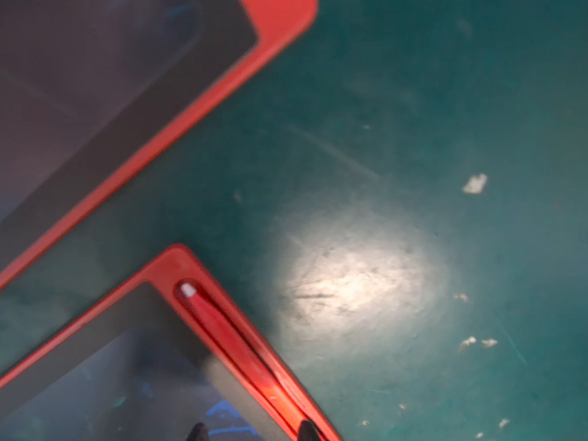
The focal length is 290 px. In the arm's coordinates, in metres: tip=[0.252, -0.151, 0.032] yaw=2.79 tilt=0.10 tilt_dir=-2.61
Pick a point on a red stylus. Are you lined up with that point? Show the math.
Red stylus: pixel (233, 340)
Going straight down, the gripper lands at: (250, 387)
Offset right in the picture ~ -0.005 m
Offset up in the picture ~ 0.020 m
Picture right, in the arm's axes = (cos(yaw), sin(yaw)) = (cos(2.79), sin(2.79)) = (-0.939, 0.344)
Picture up, in the arm's axes = (-sin(yaw), cos(yaw)) = (-0.344, -0.939)
Move = offset right * picture right + offset up * picture up = -0.005 * (-0.939, 0.344) + 0.020 * (-0.344, -0.939) = (-0.002, -0.020) m
Goal = tip + move = (0.252, -0.151) + (-0.002, -0.020) = (0.250, -0.171) m
Distance to move = sqrt((-0.002)**2 + (-0.020)**2) = 0.02010 m
Lined up (within 0.02 m)? 0.02010 >= 0.02, so no
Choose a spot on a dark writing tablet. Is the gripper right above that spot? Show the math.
Dark writing tablet: pixel (57, 422)
Going straight down, the gripper lands at: (250, 387)
Offset right in the picture ~ -0.073 m
Offset up in the picture ~ -0.012 m
Picture right, in the arm's axes = (cos(yaw), sin(yaw)) = (cos(2.79), sin(2.79)) = (-0.939, 0.344)
Picture up, in the arm's axes = (-sin(yaw), cos(yaw)) = (-0.344, -0.939)
Move = offset right * picture right + offset up * picture up = -0.073 * (-0.939, 0.344) + (-0.012) * (-0.344, -0.939) = (0.073, -0.014) m
Goal = tip + move = (0.252, -0.151) + (0.073, -0.014) = (0.325, -0.165) m
Distance to move = sqrt(0.073**2 + (-0.014)**2) = 0.074 m
Lined up (within 0.02 m)? 0.074 >= 0.02, so no
